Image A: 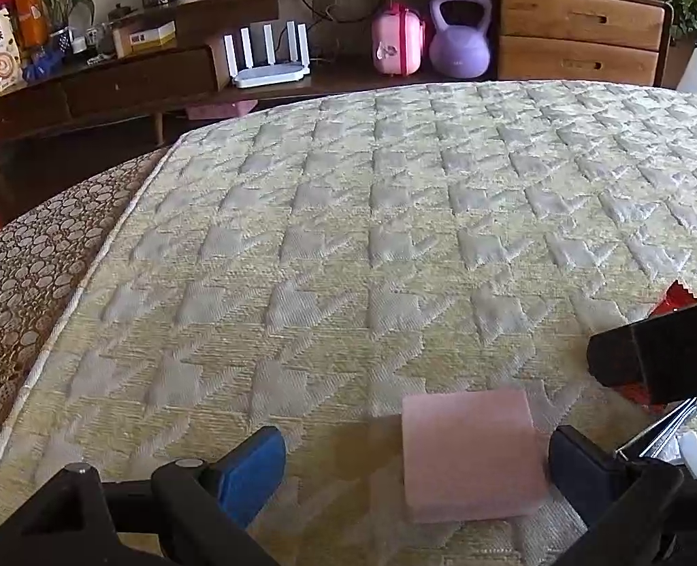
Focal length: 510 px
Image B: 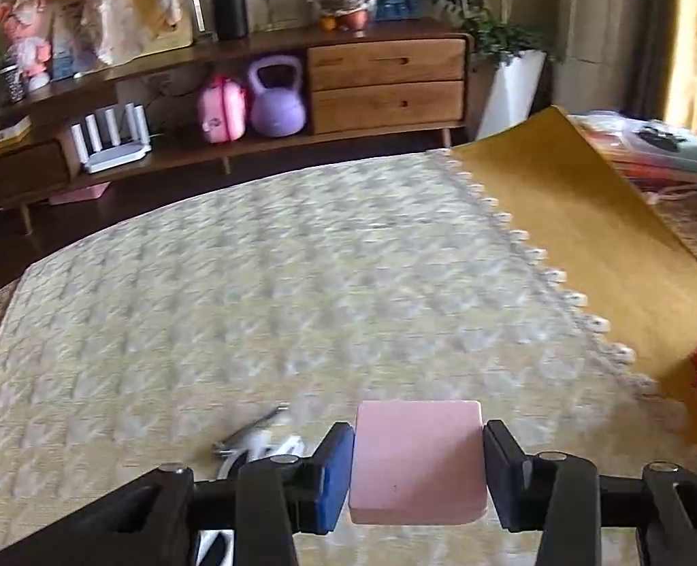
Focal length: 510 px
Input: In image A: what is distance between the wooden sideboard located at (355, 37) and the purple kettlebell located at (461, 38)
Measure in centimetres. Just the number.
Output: 43.3
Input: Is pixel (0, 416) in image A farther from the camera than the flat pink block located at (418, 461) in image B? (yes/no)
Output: yes
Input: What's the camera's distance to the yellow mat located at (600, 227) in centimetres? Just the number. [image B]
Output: 49.4
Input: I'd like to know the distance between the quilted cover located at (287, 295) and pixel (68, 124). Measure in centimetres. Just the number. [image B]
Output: 153.5
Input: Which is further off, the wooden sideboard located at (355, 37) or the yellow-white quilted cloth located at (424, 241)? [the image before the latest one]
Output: wooden sideboard
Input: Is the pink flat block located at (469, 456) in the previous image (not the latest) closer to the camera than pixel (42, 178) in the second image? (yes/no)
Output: yes
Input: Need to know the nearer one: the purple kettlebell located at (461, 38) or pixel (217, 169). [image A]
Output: pixel (217, 169)
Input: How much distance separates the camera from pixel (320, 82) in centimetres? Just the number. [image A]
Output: 148.2
